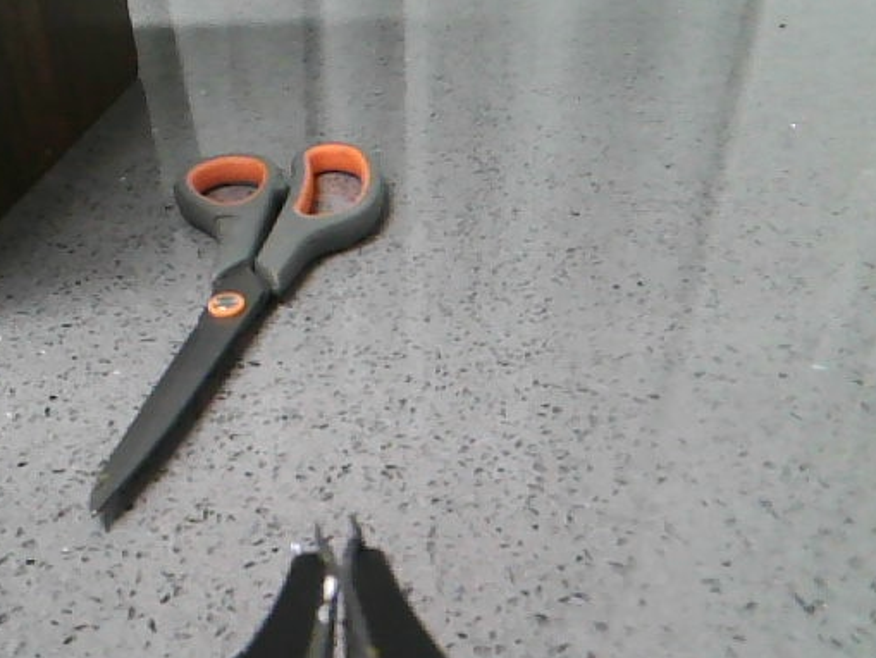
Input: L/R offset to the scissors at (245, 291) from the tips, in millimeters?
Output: left by 30
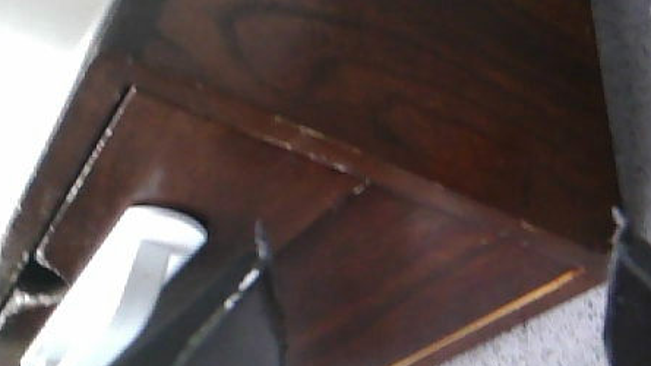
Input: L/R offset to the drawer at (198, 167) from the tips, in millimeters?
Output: left by 74
